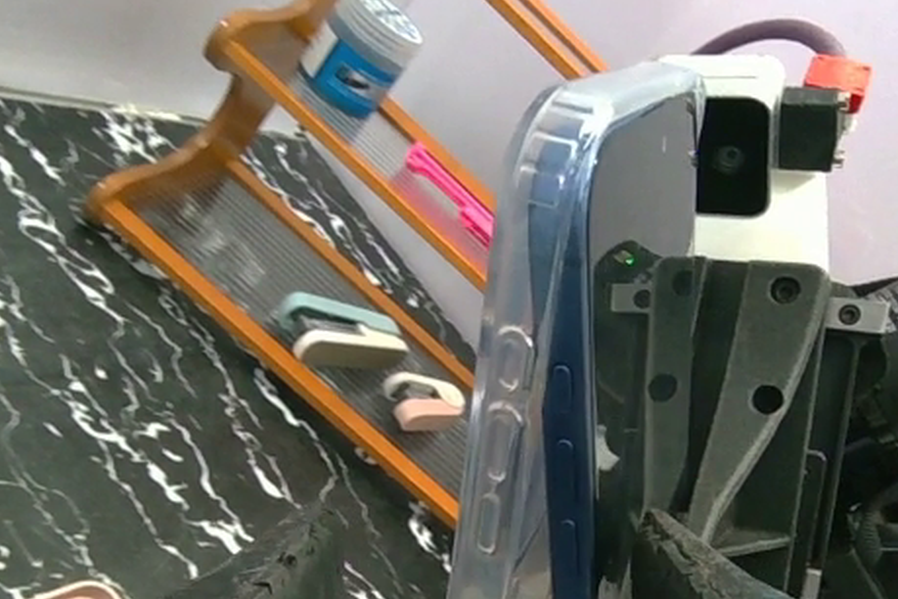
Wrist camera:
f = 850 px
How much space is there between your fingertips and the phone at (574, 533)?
0.020 m.
